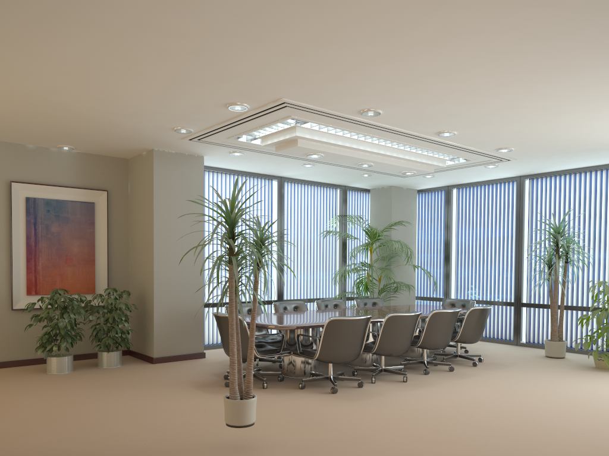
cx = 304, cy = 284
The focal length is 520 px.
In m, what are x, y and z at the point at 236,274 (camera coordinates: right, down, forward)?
(-0.45, -0.06, 3.51)

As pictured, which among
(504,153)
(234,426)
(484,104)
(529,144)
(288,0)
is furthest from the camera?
(504,153)

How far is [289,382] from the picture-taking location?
6312mm

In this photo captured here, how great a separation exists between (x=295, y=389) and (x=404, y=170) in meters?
3.84

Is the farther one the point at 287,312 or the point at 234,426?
the point at 287,312

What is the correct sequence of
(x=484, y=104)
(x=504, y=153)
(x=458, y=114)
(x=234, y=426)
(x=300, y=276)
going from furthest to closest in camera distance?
(x=300, y=276), (x=504, y=153), (x=458, y=114), (x=484, y=104), (x=234, y=426)

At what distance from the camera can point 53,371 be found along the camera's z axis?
264 inches

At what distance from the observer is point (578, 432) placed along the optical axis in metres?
4.47

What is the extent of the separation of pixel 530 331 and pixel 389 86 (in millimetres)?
6272

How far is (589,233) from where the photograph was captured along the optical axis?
8.60 metres

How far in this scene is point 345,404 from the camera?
17.5 ft

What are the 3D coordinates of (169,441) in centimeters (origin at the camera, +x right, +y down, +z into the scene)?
(-108, 126, 417)

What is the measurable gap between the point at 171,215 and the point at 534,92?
16.1 feet

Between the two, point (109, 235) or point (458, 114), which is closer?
point (458, 114)

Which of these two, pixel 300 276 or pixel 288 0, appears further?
pixel 300 276

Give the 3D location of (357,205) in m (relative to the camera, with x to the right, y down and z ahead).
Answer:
(1.12, -1.66, 11.07)

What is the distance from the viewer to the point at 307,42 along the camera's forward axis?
3839 mm

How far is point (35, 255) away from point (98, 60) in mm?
3930

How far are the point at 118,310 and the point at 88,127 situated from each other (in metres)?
2.49

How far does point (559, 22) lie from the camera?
11.5 ft

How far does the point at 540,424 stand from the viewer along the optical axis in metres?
4.68

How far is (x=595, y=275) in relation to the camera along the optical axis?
8.52 meters

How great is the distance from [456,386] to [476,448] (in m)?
2.18
